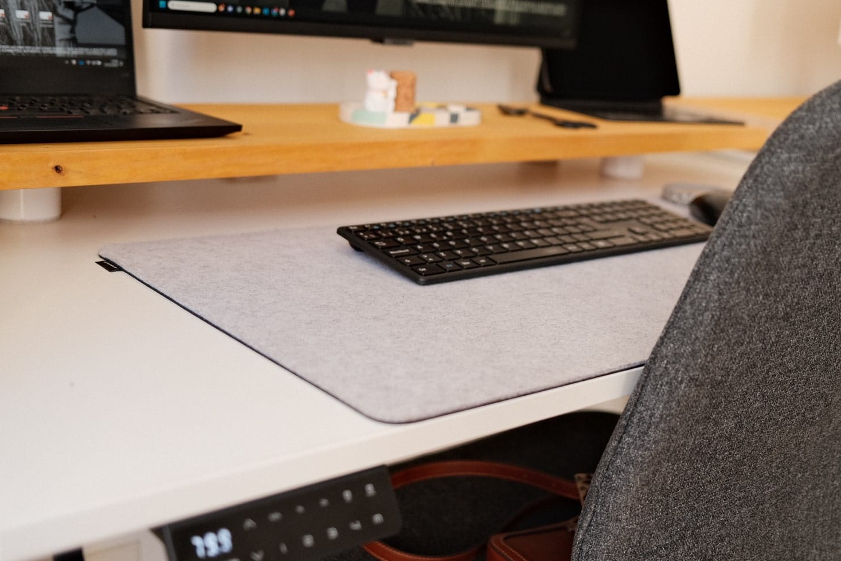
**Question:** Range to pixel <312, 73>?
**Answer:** 1.68 metres

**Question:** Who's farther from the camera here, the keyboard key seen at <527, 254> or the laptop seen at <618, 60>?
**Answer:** the laptop

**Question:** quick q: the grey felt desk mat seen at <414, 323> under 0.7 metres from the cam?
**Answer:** no

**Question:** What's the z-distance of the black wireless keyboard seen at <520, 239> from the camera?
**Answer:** 1.34 metres

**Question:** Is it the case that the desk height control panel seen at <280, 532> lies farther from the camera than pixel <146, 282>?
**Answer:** no

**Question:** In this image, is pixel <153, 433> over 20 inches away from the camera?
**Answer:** yes

